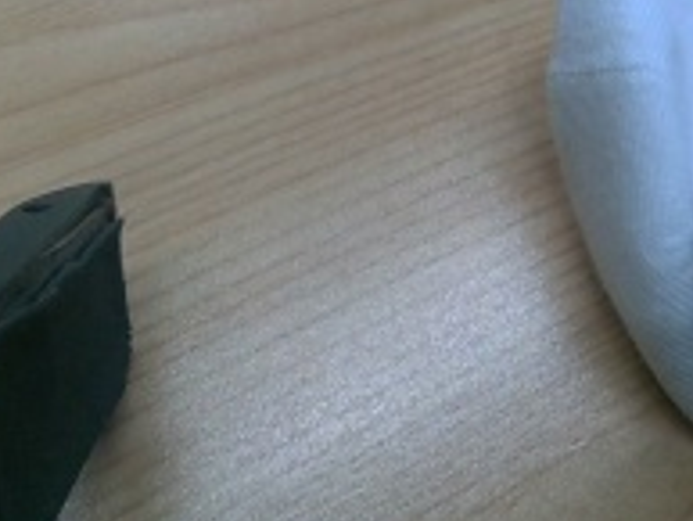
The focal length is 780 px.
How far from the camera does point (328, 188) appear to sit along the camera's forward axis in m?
0.112

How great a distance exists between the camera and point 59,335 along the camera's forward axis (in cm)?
7.4

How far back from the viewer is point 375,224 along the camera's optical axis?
110 mm

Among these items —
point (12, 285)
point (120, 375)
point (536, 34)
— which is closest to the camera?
point (12, 285)

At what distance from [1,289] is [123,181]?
4.8cm

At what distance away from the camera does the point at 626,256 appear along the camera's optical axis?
0.088m

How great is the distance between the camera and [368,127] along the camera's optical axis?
0.117 meters

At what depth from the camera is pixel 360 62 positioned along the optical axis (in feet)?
0.399

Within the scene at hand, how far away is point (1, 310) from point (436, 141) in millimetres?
69

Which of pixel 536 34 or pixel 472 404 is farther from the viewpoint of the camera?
pixel 536 34

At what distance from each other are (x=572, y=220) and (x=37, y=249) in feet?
0.235

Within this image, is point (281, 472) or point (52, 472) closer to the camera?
point (52, 472)

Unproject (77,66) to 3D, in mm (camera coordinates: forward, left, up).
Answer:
(121, 41, 30)

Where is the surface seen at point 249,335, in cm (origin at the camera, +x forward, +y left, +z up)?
(10.3, 1.3, -1.0)

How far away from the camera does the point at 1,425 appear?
64mm

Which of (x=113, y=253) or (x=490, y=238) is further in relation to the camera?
(x=490, y=238)

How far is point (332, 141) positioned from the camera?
0.379 feet

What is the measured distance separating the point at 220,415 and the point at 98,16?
6.8 cm

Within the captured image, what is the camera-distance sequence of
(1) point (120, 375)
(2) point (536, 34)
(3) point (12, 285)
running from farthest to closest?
(2) point (536, 34) → (1) point (120, 375) → (3) point (12, 285)

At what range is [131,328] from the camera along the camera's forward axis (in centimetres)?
10.0

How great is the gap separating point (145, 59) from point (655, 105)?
7.6 centimetres

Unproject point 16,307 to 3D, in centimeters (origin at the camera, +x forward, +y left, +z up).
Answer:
(6.8, 2.9, -0.4)
